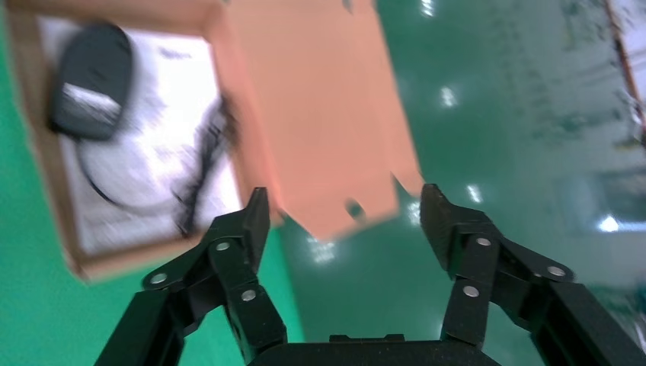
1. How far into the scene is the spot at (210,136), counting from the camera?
37.0 cm.
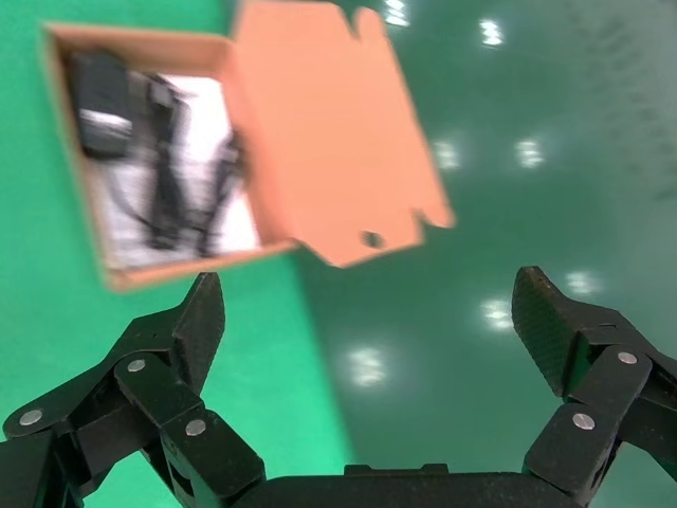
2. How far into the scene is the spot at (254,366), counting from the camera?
48.8 cm.
